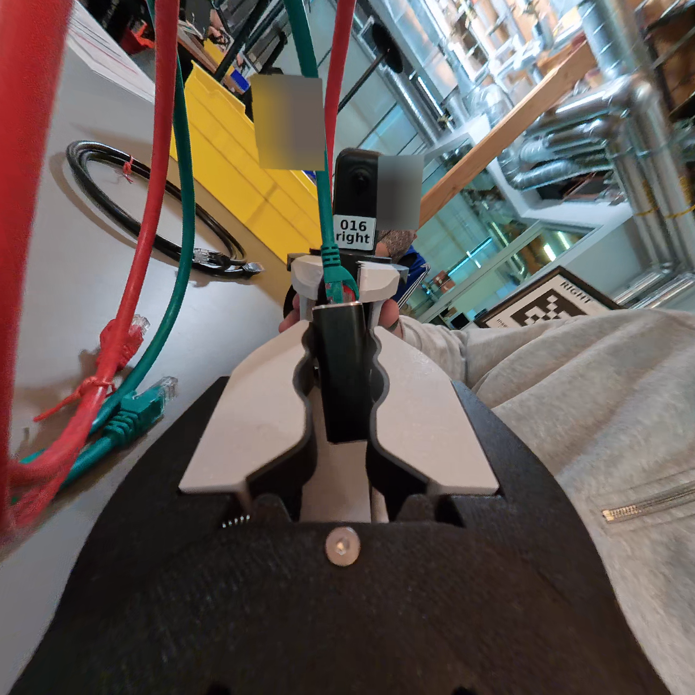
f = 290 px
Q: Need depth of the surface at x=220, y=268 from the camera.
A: 0.27 m.
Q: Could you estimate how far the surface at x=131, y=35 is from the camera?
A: 2.50 m.
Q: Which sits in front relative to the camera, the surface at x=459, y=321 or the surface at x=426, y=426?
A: The surface at x=426, y=426.
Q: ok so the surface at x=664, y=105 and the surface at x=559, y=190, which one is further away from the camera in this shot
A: The surface at x=559, y=190.
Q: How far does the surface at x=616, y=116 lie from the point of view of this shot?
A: 1.99 m.
